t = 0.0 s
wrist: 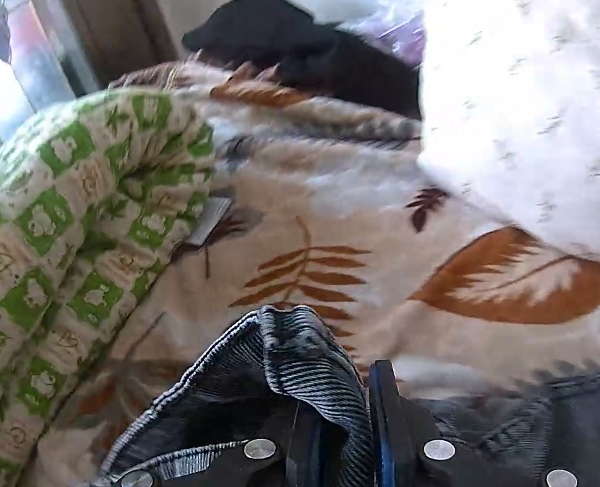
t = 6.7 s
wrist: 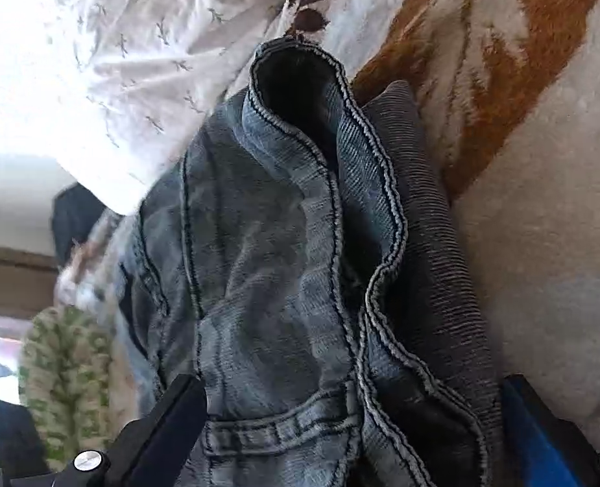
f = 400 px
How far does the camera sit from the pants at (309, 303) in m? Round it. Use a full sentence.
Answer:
The pants at (309, 303) have a depth from the camera of 0.12 m.
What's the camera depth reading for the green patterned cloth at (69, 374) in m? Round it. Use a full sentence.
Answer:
The green patterned cloth at (69, 374) appears at a camera distance of 0.55 m.
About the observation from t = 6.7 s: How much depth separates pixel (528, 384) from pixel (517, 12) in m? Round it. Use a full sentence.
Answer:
The front-to-back separation from pixel (528, 384) back to pixel (517, 12) is 0.02 m.
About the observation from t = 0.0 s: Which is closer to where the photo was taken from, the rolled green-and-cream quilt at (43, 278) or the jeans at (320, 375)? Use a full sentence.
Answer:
From the camera's viewpoint, the closer of the rolled green-and-cream quilt at (43, 278) and the jeans at (320, 375) is the jeans.
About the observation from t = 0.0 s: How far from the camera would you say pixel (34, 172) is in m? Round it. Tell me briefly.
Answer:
The picture puts pixel (34, 172) at a depth of 0.25 m.
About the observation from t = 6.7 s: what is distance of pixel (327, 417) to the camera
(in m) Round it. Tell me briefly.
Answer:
In camera coordinates, pixel (327, 417) has a depth of 0.10 m.
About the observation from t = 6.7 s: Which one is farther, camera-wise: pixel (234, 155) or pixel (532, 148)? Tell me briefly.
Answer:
For pixel (234, 155) versus pixel (532, 148), the deeper object is pixel (234, 155).
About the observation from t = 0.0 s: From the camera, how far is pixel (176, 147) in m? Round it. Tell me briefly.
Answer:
Pixel (176, 147) lies at roughly 0.36 m from the camera.
